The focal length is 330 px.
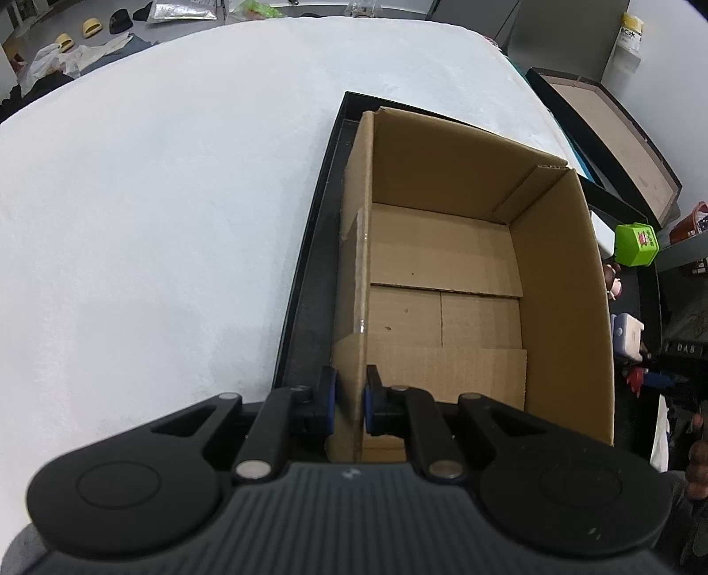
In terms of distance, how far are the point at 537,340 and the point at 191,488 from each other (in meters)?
0.24

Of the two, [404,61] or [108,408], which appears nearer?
[108,408]

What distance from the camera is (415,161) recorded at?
20.2cm

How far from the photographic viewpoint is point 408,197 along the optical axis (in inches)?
9.23

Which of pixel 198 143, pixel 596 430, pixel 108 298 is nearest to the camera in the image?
pixel 596 430

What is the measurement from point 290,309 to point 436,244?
11.8 cm

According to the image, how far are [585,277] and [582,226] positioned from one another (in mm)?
34

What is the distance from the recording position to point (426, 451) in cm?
6.6

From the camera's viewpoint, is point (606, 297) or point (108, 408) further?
point (108, 408)

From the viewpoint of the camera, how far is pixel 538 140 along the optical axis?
1.113 feet

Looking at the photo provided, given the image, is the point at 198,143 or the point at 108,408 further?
the point at 198,143

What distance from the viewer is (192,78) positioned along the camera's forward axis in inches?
10.95

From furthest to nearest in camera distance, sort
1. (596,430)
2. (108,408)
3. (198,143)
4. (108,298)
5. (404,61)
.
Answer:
(404,61)
(198,143)
(108,298)
(108,408)
(596,430)

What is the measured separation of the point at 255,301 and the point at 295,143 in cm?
15.1

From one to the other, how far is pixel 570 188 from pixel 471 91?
0.816ft

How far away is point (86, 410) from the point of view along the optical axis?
0.17 meters

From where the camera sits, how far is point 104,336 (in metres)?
0.19

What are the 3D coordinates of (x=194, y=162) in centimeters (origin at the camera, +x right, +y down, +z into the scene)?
(-13.7, -11.8, 24.9)

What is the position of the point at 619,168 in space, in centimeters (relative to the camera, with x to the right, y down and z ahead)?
(42.6, -20.1, 35.9)

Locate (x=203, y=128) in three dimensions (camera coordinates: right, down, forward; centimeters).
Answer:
(-13.9, -15.9, 26.1)

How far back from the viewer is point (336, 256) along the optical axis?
0.805 feet

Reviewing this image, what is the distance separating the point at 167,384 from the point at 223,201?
0.15m

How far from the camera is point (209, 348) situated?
0.684 ft
